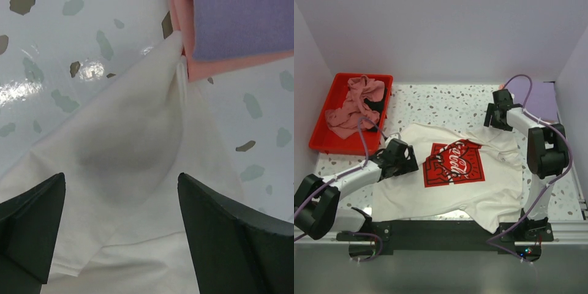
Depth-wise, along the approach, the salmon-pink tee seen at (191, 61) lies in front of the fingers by 3.7 cm.
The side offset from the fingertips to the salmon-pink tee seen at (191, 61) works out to 3.8 cm to the right.
